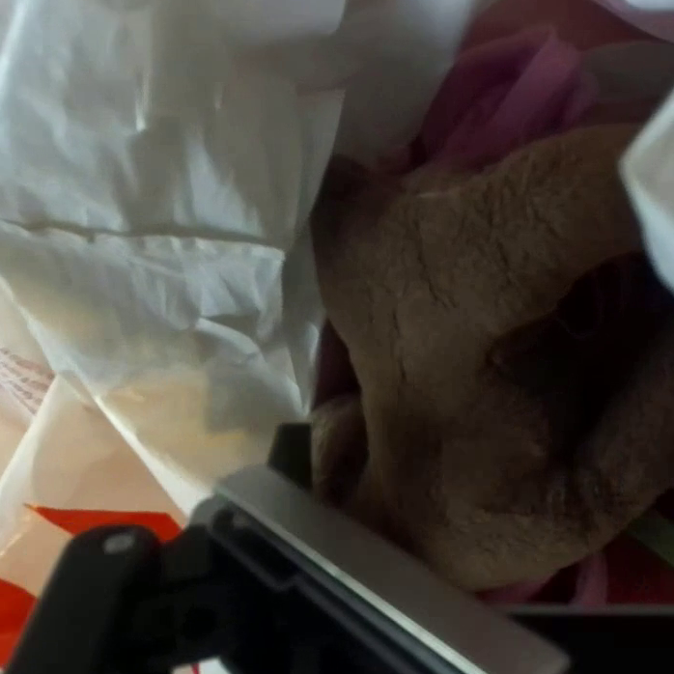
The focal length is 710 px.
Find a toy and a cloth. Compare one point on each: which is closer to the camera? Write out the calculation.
Toy: at (444, 318), depth: about 14.3 cm
Cloth: at (512, 100), depth: about 16.7 cm
Comparison: 14.3 < 16.7
Closer: toy
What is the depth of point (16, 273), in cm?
14.5
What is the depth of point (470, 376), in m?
0.15
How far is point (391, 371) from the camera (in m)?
0.15
